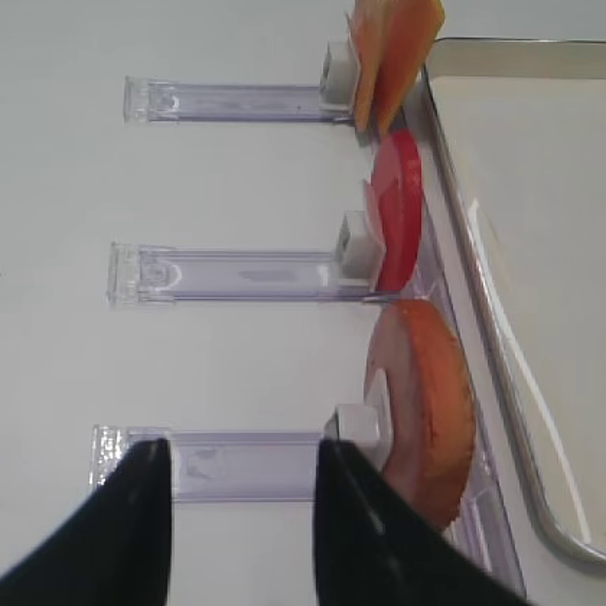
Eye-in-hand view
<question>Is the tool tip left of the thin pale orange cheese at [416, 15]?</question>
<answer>yes</answer>
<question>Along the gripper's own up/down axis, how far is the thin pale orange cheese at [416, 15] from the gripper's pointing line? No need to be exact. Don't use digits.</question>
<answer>up eight centimetres</answer>
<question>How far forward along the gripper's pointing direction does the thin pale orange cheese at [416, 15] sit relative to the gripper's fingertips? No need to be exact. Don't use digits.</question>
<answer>thirty-four centimetres</answer>
